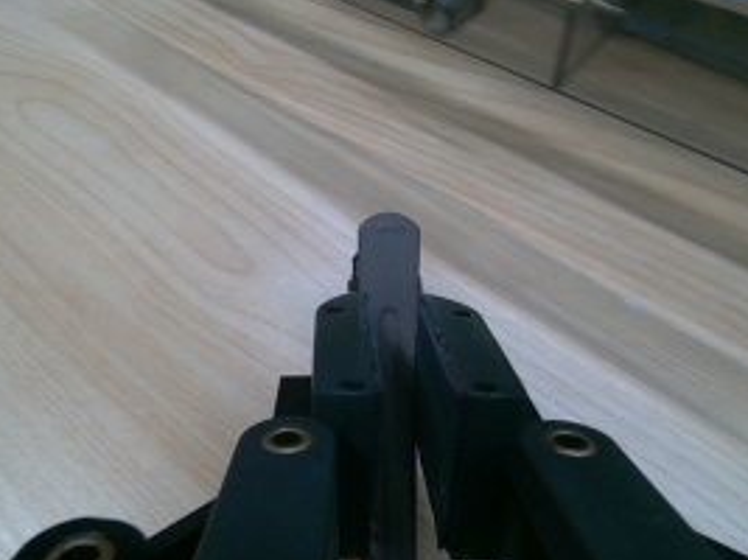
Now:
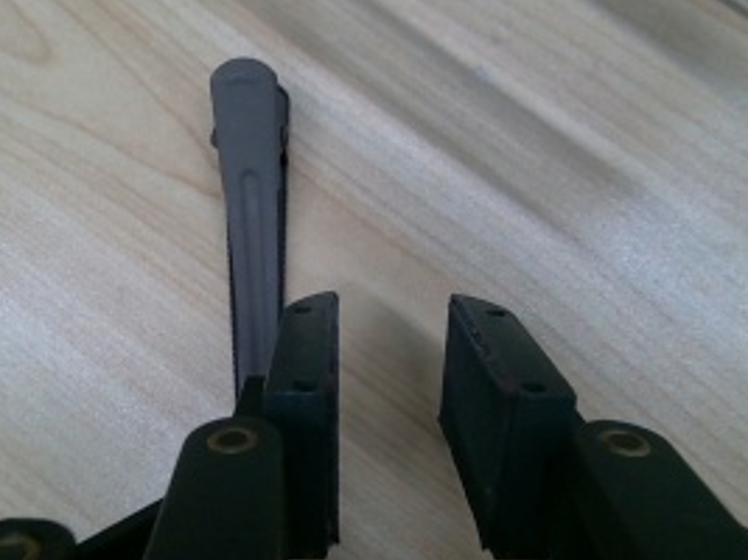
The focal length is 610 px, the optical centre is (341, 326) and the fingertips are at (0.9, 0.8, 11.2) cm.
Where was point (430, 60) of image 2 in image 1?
[584, 289]
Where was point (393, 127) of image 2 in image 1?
[559, 340]
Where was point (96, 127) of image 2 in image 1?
[285, 325]
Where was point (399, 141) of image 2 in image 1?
[565, 351]
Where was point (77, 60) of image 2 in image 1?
[274, 275]
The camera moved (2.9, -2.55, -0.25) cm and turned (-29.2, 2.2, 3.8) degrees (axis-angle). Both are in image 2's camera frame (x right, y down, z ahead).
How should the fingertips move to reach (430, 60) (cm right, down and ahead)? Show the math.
Same point in image 1: (584, 289)
Lens distortion: small
With the camera's turn undone = (584, 289) rotated by (29.2, -2.2, -3.8) degrees = (585, -81)
Disparity in x = 585 − 430 = 155 px
Pixels from centre = 585 − 341 = 244 px
Depth = (focal length × move right − pixels from centre × move ahead) / disparity = (610 × 2.9 − 244 × (-0.25)) / 155 = (1769 − (-61)) / 155 = 1830 / 155 = 11.8 cm
Right of the camera = (x − centre x) × depth / focal length = (430 − 341) × 11.8 / 610 = 1.7 cm
Down from the camera = (y − centre y) × depth / focal length = (60 − 326) × 11.8 / 610 = -5.1 cm
Offset = (right, down, depth) − fingertips = (1.7, -5.1, 11.8) − (0.9, 0.8, 11.2) = (0.8, -5.9, 0.6) cm
Is that point where the fingertips would close? no
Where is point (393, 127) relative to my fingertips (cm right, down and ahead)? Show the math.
Same point in image 1: (559, 340)
Lens distortion: small
With the camera's turn undone = (559, 340) rotated by (29.2, -2.2, -3.8) degrees = (549, -11)
Disparity in x = 549 − 393 = 156 px
Pixels from centre = 549 − 341 = 208 px
Depth = (focal length × move right − pixels from centre × move ahead) / disparity = (610 × 2.9 − 208 × (-0.25)) / 156 = (1769 − (-52)) / 156 = 1821 / 156 = 11.7 cm
Right of the camera = (x − centre x) × depth / focal length = (393 − 341) × 11.7 / 610 = 1.0 cm
Down from the camera = (y − centre y) × depth / focal length = (127 − 326) × 11.7 / 610 = -3.8 cm
Offset = (right, down, depth) − fingertips = (1.0, -3.8, 11.7) − (0.9, 0.8, 11.2) = (0.1, -4.6, 0.5) cm
Is that point where the fingertips would close? no
